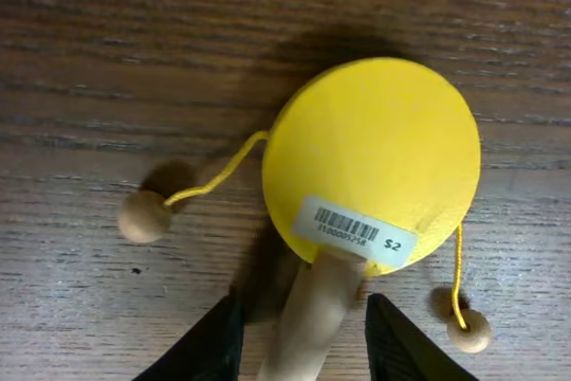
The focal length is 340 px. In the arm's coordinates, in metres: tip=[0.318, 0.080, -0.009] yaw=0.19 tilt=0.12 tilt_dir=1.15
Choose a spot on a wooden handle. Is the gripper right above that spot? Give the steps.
Wooden handle: at (328, 282)
Where the gripper would land: (303, 312)
Gap right in the image ≈ 0.005 m
Gap up in the image ≈ 0.017 m
Image right, in the arm's axes = (cos(yaw), sin(yaw)) = (cos(0.19), sin(0.19)) = (0.982, 0.189)
Image up, in the arm's axes = (-sin(yaw), cos(yaw)) = (-0.189, 0.982)
Move = gap right × image right + gap up × image up = 0.005 × (0.982, 0.189) + 0.017 × (-0.189, 0.982) = (0.002, 0.018) m
New position = tip + move = (0.318, 0.080) + (0.002, 0.018) = (0.320, 0.098) m
Length of the move = √(0.002² + 0.018²) = 0.018 m
Lined up (within 0.02 m)? 0.018 < 0.02, so yes
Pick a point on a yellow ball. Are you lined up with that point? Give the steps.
Yellow ball: at (144, 215)
Where the gripper would land: (303, 312)
Gap right in the image ≈ -0.038 m
Gap up in the image ≈ 0.030 m
Image right, in the arm's axes = (cos(yaw), sin(yaw)) = (cos(0.19), sin(0.19)) = (0.982, 0.189)
Image up, in the arm's axes = (-sin(yaw), cos(yaw)) = (-0.189, 0.982)
Move = gap right × image right + gap up × image up = -0.038 × (0.982, 0.189) + 0.030 × (-0.189, 0.982) = (-0.043, 0.022) m
New position = tip + move = (0.318, 0.080) + (-0.043, 0.022) = (0.275, 0.102) m
Length of the move = √((-0.043)² + 0.022²) = 0.048 m
Lined up (within 0.02 m)? 0.048 ≥ 0.02, so no
